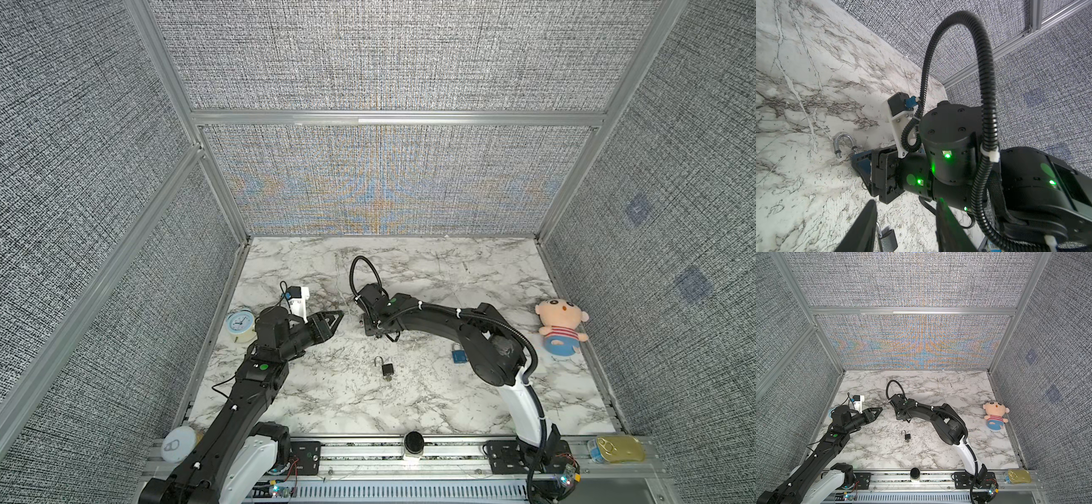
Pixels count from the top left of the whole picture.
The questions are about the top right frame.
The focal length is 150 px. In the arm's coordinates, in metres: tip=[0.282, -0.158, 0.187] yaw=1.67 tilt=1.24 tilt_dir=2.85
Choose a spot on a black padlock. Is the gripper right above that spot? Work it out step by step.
Black padlock: pixel (888, 239)
Where the gripper would land: (904, 208)
Error right in the image ≈ 0.148 m, ignoring height (the point only appears left of the landing spot because of the viewpoint)
Error up in the image ≈ -0.022 m
Image right, in the arm's axes = (cos(yaw), sin(yaw)) = (cos(1.67), sin(1.67)) = (-0.099, 0.995)
Image up, in the arm's axes = (-sin(yaw), cos(yaw)) = (-0.995, -0.099)
Move = error right × image right + error up × image up = 0.148 × (-0.099, 0.995) + (-0.022) × (-0.995, -0.099) = (0.007, 0.149) m
Target = tip + move = (0.282, -0.158) + (0.007, 0.149) = (0.289, -0.009) m
Length of the move = √(0.007² + 0.149²) = 0.149 m
Lined up (within 0.02 m)? 0.149 ≥ 0.02, so no
